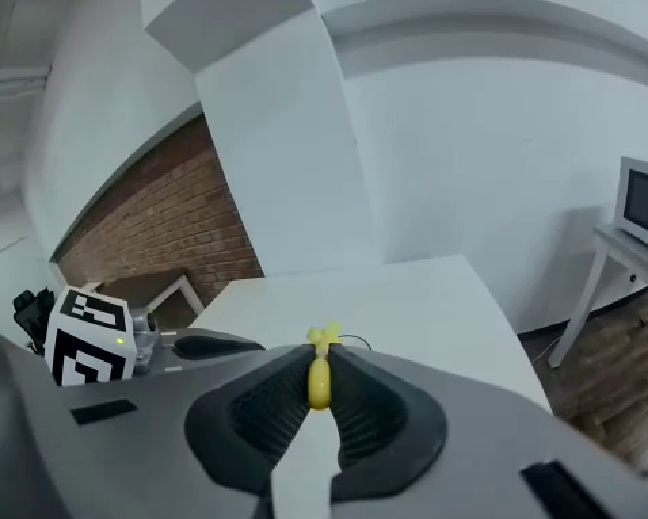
Q: What's the distance to the point at (x=279, y=412) from the camera position (mm)?
A: 81 millimeters
Q: Estimate how far from the lens the point at (x=179, y=111) is. Report lengths in mm.
A: 511 millimeters
Q: Please determine whether the point at (x=282, y=63) is closer to the camera than the point at (x=368, y=163). Yes or no?
A: yes
Q: The point at (x=468, y=327) or the point at (x=214, y=184): which one is nearer the camera?
A: the point at (x=468, y=327)
Q: Could you estimate how far the point at (x=308, y=290) is from the camera (mm)?
A: 574 millimeters
